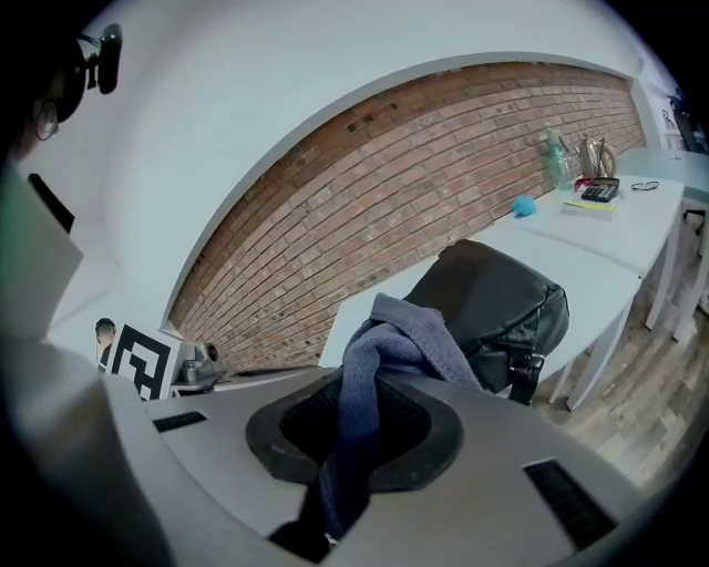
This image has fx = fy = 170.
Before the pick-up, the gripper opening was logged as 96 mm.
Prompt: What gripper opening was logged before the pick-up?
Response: The gripper opening was logged as 96 mm.

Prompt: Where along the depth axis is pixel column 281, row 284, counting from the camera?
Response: 83 centimetres

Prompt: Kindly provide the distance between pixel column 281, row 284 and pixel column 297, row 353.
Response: 51 centimetres

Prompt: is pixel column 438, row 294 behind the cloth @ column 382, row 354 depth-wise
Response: Yep

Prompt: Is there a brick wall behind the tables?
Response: Yes, there is.

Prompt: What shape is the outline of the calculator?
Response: The calculator is roughly rectangular.

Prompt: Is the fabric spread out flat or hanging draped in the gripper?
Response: It is hanging draped in the gripper.

